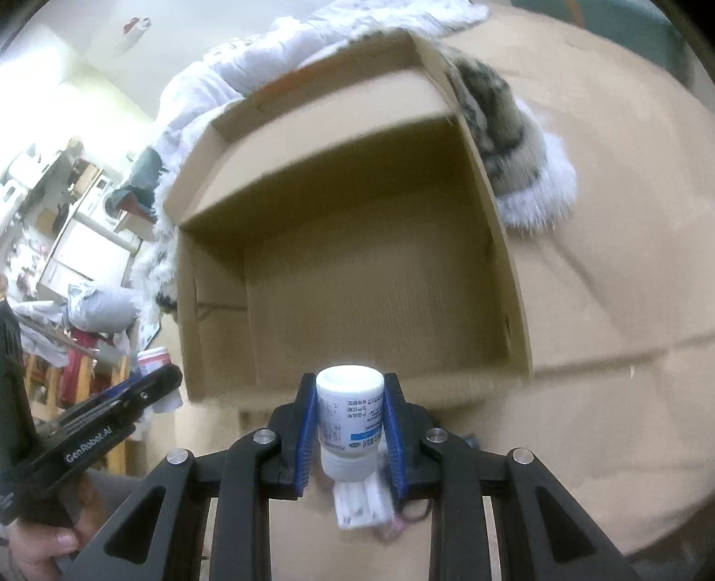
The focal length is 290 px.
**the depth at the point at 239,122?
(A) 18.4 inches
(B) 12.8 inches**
B

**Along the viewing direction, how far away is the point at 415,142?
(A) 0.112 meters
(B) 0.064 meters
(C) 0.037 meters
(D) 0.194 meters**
D

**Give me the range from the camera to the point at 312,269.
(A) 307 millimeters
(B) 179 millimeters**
A

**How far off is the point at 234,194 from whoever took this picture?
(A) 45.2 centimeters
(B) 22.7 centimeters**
B

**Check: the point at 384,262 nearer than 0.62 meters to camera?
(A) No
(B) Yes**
B

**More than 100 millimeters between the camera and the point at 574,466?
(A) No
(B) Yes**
B

